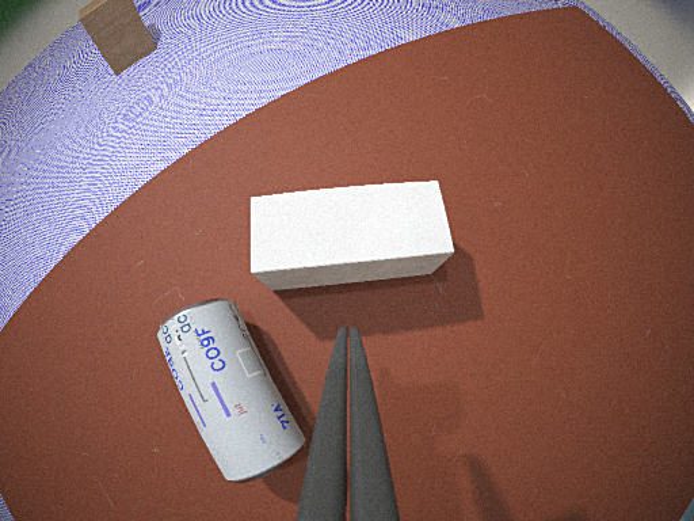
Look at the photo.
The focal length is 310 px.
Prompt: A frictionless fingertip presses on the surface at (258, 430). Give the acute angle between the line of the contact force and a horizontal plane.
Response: 59 degrees

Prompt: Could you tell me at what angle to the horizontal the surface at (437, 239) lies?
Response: 0 degrees

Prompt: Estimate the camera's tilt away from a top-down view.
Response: 16 degrees

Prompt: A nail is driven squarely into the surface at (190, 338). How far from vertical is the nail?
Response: 6 degrees

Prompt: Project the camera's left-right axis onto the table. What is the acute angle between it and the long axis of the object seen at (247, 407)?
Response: 61 degrees

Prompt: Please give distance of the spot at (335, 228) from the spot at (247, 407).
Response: 13 centimeters

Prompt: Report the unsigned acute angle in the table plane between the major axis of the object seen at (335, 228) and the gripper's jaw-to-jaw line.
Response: 6 degrees

